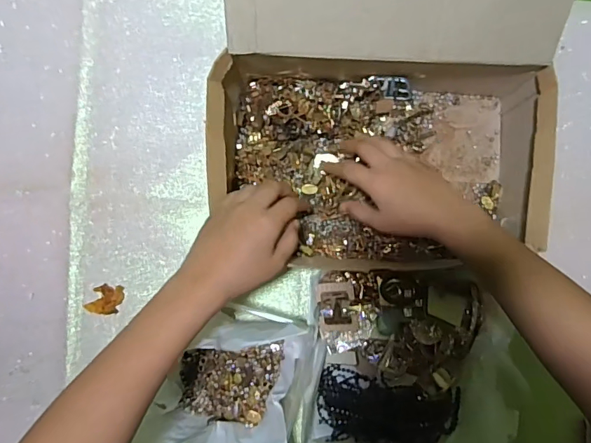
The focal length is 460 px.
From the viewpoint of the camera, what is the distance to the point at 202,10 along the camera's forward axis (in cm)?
55.7

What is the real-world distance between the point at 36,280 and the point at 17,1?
12.56 inches

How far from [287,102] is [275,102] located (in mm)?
15

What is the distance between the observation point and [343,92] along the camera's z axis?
524 mm

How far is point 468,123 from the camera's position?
1.784 feet

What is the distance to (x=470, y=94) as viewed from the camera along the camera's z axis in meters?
0.548

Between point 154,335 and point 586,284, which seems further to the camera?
point 586,284

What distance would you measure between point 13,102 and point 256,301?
0.356 m

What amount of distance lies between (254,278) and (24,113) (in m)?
0.362

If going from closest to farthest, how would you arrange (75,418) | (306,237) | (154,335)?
(75,418) → (154,335) → (306,237)

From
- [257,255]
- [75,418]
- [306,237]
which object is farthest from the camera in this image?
[306,237]

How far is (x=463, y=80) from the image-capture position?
54.5 centimetres

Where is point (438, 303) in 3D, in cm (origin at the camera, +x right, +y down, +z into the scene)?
(14.6, 8.3, 44.9)

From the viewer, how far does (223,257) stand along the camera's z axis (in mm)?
381

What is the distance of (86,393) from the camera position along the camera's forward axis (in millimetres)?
318

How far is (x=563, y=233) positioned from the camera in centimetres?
56.4

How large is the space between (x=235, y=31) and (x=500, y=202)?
1.120 feet

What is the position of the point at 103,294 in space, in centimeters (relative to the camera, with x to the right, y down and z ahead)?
(-21.4, 8.3, 52.5)

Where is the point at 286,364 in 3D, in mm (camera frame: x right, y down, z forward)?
(-10, 159, 497)

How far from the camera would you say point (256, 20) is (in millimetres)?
435

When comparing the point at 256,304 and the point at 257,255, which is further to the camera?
the point at 256,304

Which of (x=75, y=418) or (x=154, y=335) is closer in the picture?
(x=75, y=418)

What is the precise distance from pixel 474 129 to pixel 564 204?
15.8cm
